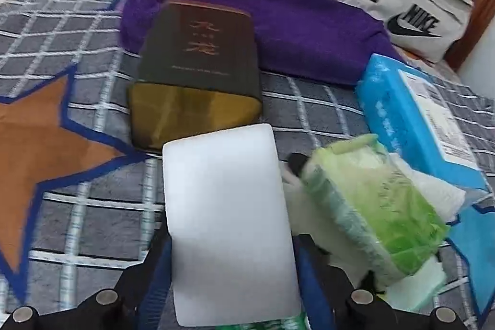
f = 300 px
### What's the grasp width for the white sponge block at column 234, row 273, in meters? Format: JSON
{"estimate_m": 0.047}

